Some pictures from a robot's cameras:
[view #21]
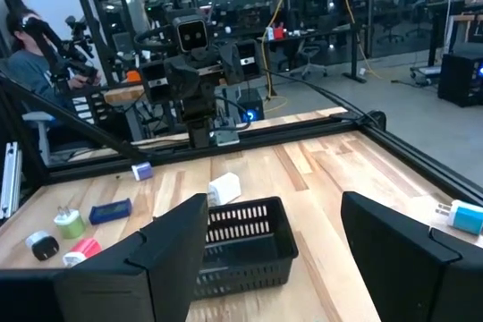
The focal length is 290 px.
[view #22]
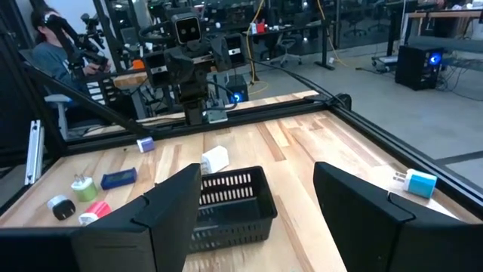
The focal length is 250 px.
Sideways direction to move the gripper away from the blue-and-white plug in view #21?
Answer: left
